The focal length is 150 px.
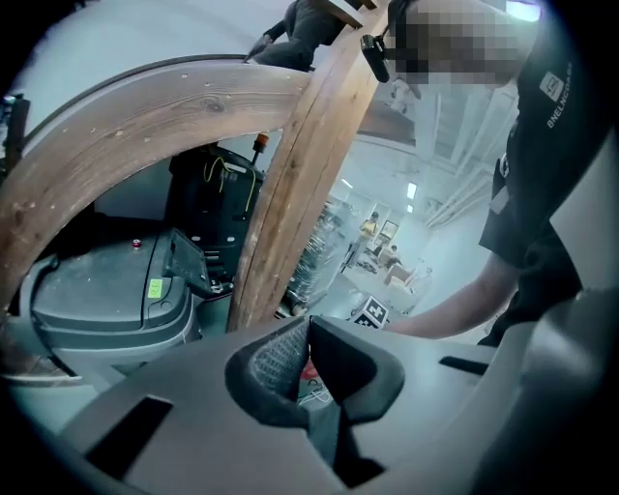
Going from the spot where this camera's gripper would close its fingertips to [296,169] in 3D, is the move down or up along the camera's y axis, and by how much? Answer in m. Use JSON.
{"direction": "up", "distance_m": 0.251}

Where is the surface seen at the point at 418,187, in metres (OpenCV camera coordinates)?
(2.458, -1.317, 2.740)

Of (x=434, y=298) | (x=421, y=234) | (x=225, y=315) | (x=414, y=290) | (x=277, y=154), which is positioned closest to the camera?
(x=277, y=154)

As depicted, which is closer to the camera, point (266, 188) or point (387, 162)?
point (266, 188)

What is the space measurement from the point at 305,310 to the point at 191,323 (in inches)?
44.41

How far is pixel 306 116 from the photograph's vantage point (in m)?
0.331

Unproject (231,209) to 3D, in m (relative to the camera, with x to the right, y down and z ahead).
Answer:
(-0.498, -0.227, 0.850)

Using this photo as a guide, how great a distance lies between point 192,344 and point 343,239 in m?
1.089

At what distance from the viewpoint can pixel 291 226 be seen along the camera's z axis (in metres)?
0.427

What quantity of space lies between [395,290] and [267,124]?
3460mm

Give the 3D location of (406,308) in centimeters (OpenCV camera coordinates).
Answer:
(204.9, 136.0, 261.8)

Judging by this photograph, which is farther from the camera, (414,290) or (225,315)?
(414,290)

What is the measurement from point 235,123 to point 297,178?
22.2 cm

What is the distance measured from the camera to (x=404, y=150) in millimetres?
1914

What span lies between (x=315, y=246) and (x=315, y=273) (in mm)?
216

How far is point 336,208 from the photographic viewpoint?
0.904 m

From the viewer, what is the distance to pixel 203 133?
247 millimetres

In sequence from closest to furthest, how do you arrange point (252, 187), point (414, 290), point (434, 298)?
point (252, 187) < point (434, 298) < point (414, 290)

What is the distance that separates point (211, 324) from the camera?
848mm

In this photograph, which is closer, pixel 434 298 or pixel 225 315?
pixel 225 315

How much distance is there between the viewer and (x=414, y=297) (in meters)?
2.558

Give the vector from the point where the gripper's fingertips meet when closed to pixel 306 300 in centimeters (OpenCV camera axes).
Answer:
(-4.1, 42.3, 109.7)

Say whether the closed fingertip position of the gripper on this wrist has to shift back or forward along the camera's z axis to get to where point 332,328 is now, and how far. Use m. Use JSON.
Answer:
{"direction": "back", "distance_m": 0.024}

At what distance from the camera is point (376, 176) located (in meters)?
3.448

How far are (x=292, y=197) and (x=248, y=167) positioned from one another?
0.618 metres

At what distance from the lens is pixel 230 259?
1046mm

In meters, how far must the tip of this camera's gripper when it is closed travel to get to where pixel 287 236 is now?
0.343
